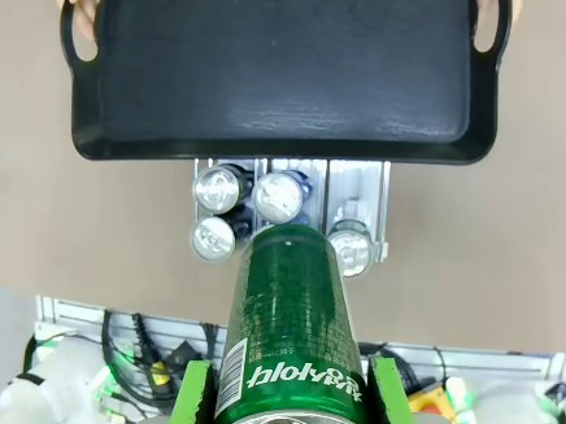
excess range of pixel (100, 170) relative to the green can at pixel (282, 341): 53.2 centimeters.
range to pixel (480, 148): 37.6 centimeters.
distance from camera to pixel (234, 154): 42.6 centimeters.
depth order pixel (148, 200) vs pixel (248, 46) - farther: Pixel (148, 200).
more remote of pixel (448, 130) and pixel (525, 319): Pixel (525, 319).
